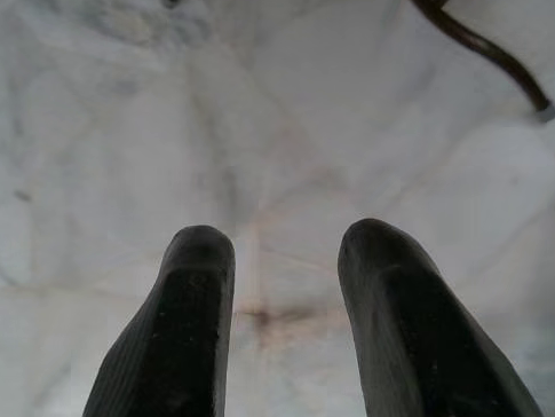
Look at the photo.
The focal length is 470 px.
- What distance is the spot at pixel <294, 24> from the camera at? In meters, please. Format: JSON
- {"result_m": 0.801}
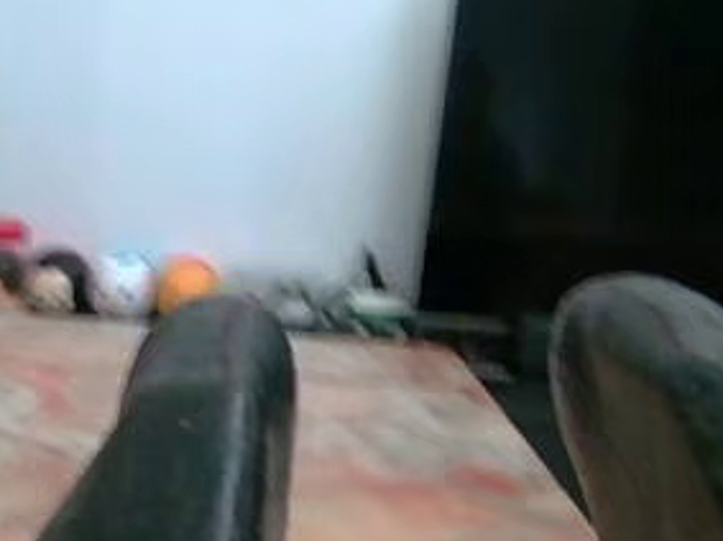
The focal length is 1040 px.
- What distance is the spot at pixel <157, 333> from the camera at? In meters, please. Format: JSON
- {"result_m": 0.093}
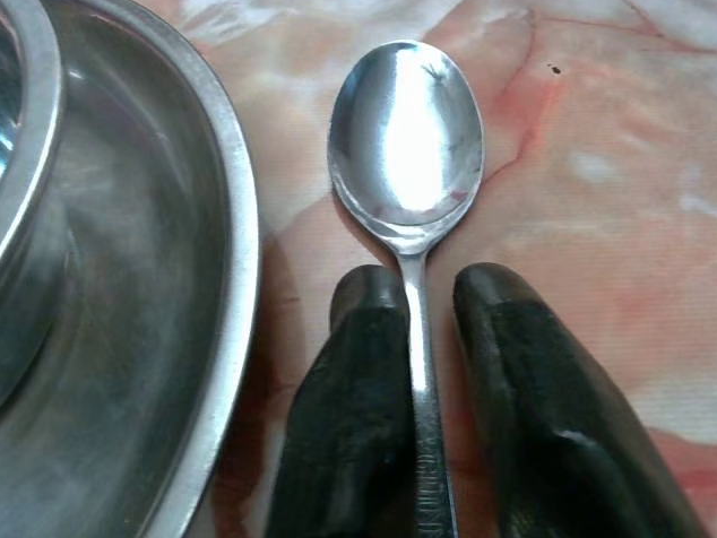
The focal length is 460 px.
- What distance is the spot at pixel <236, 182> from the camera at? In meters, please. Format: JSON
- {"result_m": 0.089}
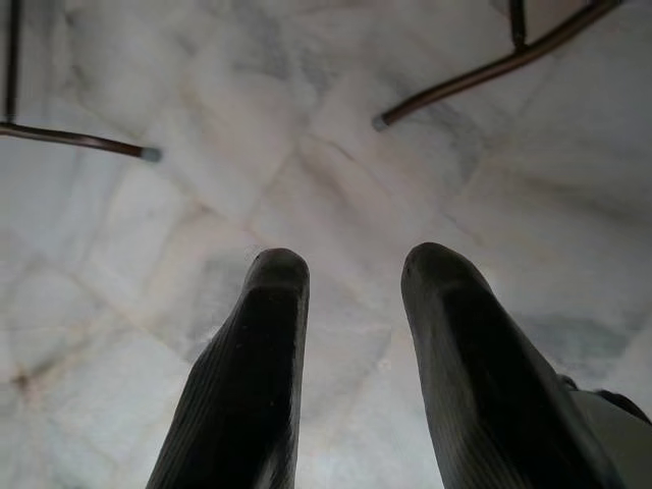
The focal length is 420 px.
- What distance is the spot at pixel <271, 106> from the camera at? In meters, please. Format: JSON
- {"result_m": 0.754}
